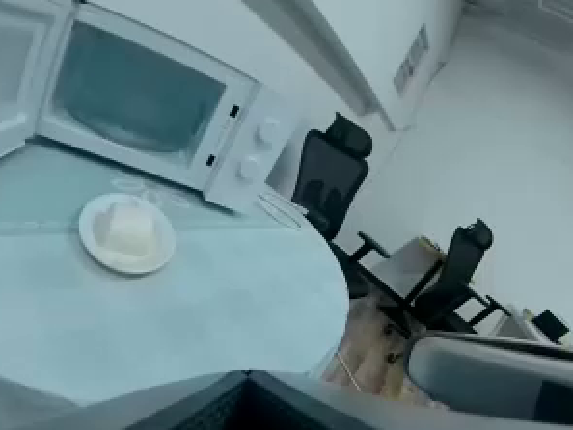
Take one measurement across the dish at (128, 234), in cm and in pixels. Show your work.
Physical span ≈ 12.5 cm
Opposite edges: (82, 216), (173, 252)
Apparent span = sqrt((173 - 82)^2 + (252 - 216)^2) = 98 px
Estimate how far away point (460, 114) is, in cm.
215.4
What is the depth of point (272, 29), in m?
1.101
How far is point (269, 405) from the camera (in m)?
0.094
